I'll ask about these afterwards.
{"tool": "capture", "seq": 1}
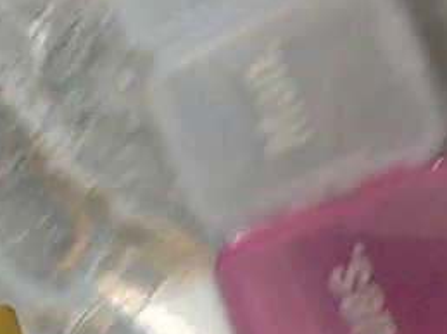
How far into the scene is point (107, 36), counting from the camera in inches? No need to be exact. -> Somewhere near 5 inches.
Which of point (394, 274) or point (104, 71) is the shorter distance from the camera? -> Point (394, 274), by the look of it.
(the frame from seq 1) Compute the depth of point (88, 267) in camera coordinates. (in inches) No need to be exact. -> Somewhere near 6 inches.
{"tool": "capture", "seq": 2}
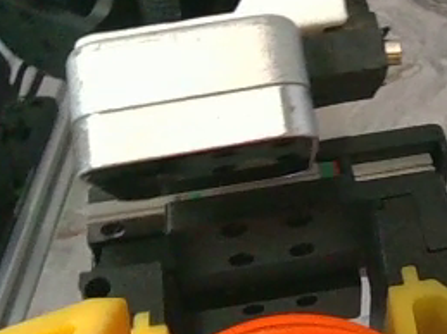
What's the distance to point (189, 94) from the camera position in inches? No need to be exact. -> I'd estimate 5 inches.
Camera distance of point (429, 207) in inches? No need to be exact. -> Close to 7 inches.
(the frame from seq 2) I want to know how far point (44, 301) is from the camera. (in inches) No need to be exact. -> About 19 inches.
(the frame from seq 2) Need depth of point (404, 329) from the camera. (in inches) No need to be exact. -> The depth is 6 inches.
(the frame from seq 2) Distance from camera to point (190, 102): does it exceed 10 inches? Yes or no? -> no
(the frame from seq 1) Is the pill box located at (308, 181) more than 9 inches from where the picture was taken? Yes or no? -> no
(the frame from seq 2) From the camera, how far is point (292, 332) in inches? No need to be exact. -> Roughly 3 inches.
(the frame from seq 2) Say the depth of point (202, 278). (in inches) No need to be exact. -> About 7 inches.
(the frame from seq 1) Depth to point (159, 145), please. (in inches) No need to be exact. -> Its depth is about 5 inches.
